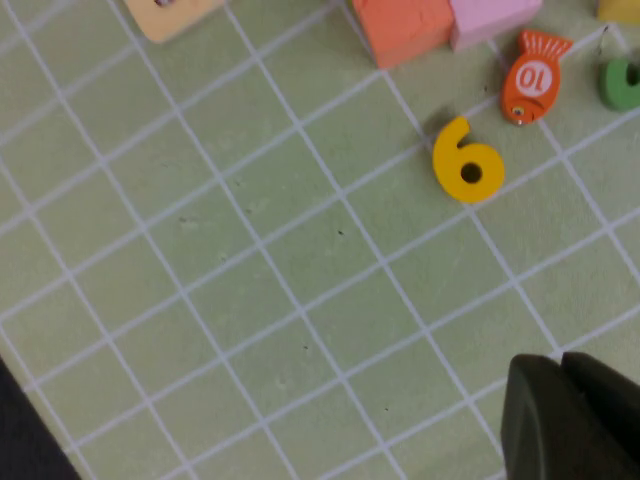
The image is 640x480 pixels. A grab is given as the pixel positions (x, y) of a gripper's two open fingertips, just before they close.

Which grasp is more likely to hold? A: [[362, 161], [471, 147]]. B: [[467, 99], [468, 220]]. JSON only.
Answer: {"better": "B", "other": "finger_hits_object"}

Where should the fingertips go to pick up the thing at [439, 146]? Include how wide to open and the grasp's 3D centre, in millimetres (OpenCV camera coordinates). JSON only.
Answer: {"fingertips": [[415, 104], [521, 220]], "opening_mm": 72, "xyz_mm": [67, -38, 280]}

